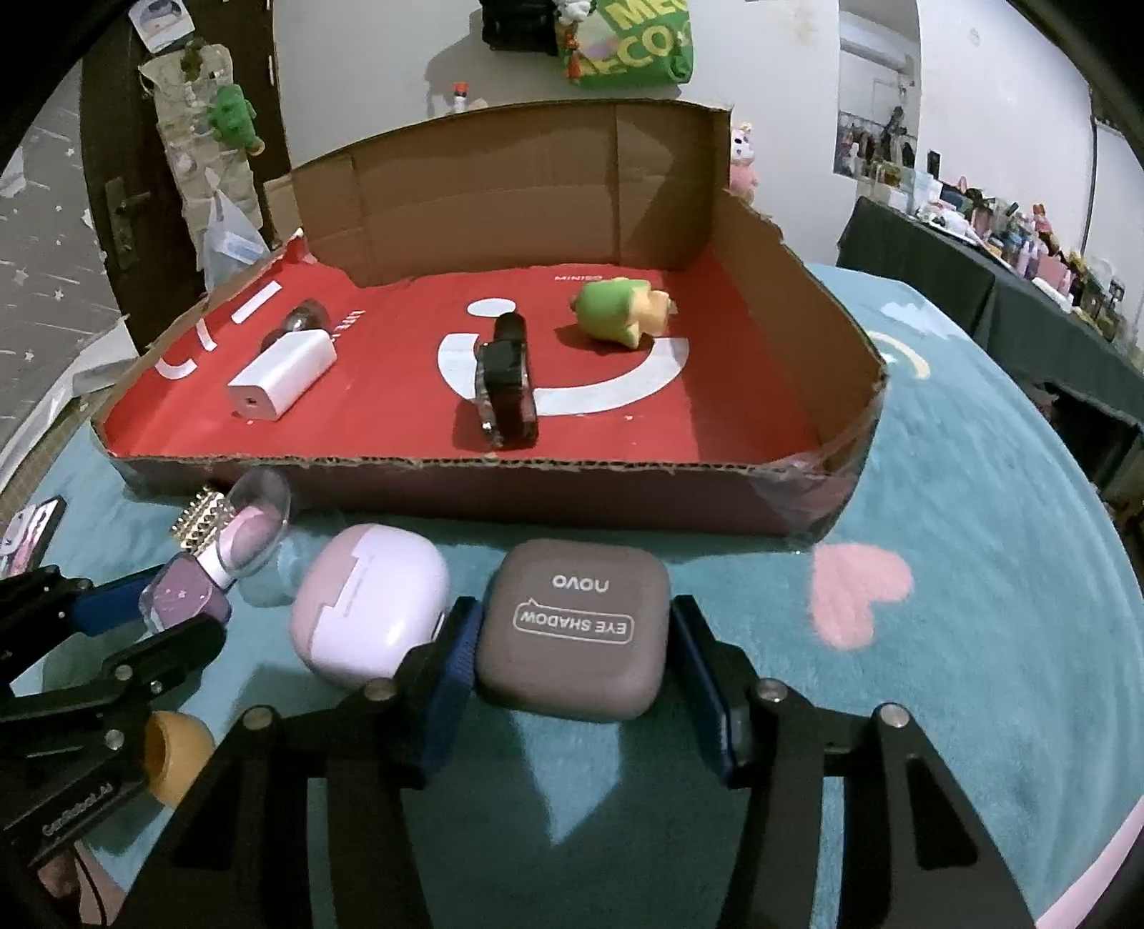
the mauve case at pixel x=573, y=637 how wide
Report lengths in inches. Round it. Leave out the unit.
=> 2
